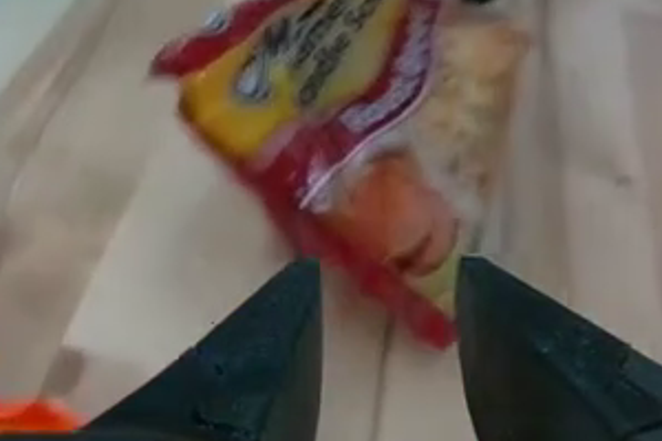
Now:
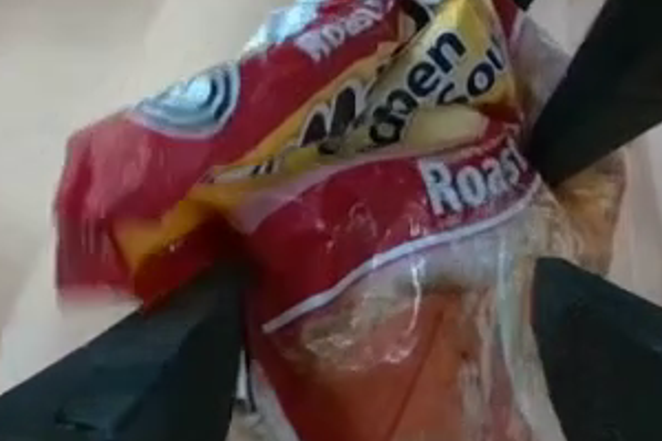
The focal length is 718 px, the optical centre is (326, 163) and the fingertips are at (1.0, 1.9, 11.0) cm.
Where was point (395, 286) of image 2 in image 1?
[358, 163]
